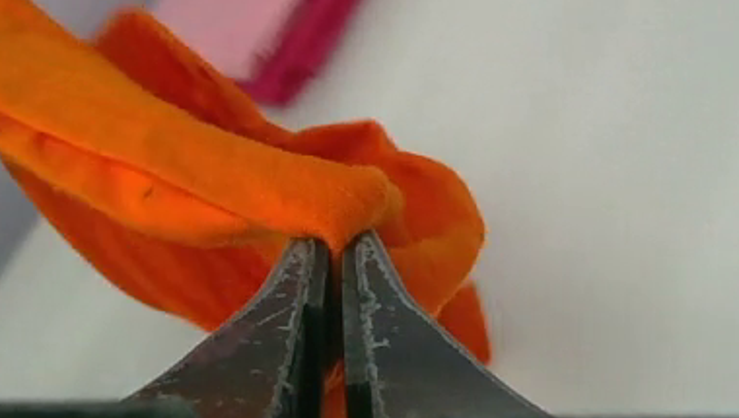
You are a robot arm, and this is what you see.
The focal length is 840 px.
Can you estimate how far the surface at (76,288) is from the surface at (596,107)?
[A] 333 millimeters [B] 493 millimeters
[B]
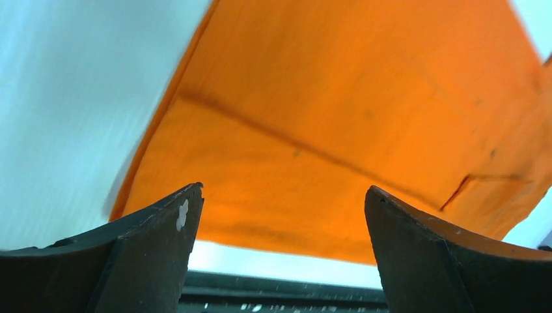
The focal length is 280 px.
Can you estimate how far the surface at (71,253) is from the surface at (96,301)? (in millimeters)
16 millimeters
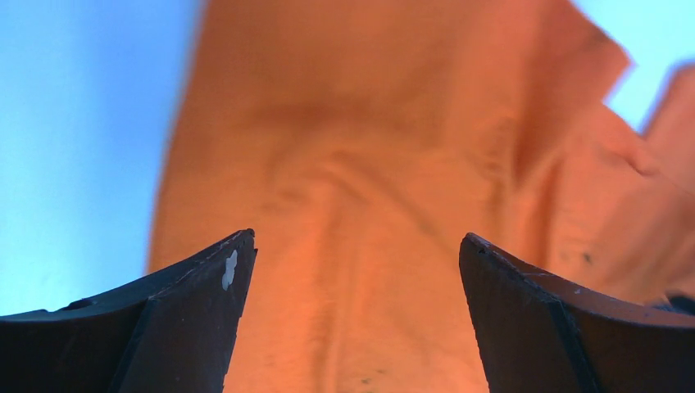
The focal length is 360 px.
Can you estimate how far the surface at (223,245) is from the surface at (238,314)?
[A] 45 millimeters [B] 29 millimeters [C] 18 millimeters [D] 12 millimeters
[B]
